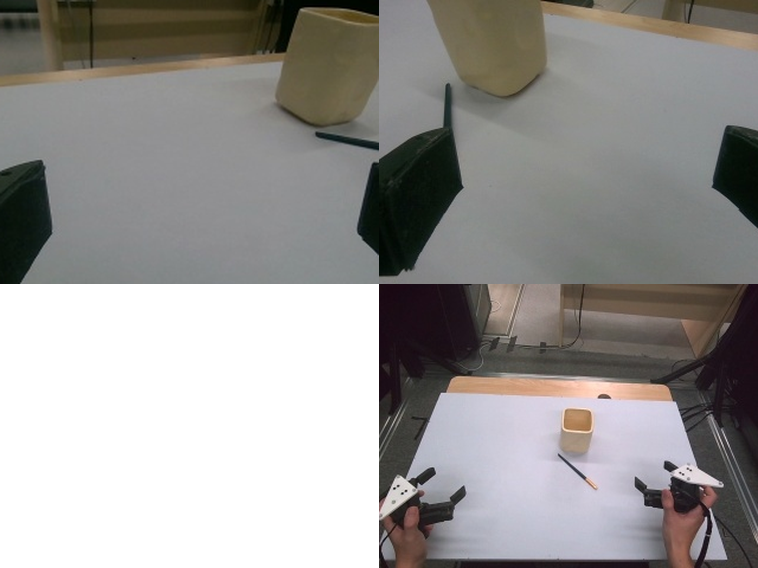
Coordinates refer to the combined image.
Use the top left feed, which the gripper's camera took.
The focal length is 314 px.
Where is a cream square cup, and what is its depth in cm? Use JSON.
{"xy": [339, 62], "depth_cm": 31.0}
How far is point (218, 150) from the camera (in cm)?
30.2
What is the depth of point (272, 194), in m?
0.256
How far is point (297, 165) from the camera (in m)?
0.292
